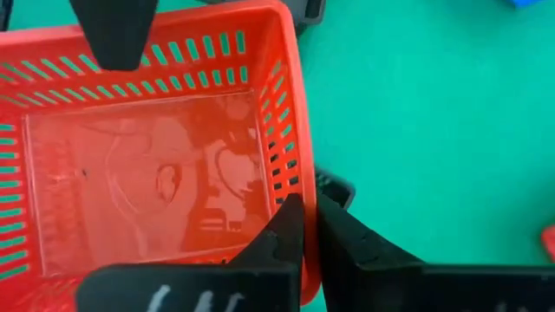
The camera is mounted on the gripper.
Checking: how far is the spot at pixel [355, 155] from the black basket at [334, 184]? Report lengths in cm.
Straight-line distance, the spot at pixel [355, 155] to the black basket at [334, 184]: 6.4 cm.
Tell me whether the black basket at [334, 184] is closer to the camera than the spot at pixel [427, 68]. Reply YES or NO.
YES
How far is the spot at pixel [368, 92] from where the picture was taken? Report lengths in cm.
The estimated depth of the spot at pixel [368, 92] from the camera is 27.9 cm.
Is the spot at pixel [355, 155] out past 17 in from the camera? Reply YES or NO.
NO
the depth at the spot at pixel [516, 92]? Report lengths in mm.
Relative to the camera, the spot at pixel [516, 92] sits at a depth of 283 mm.
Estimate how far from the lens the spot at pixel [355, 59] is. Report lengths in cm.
The depth of the spot at pixel [355, 59] is 28.0 cm.
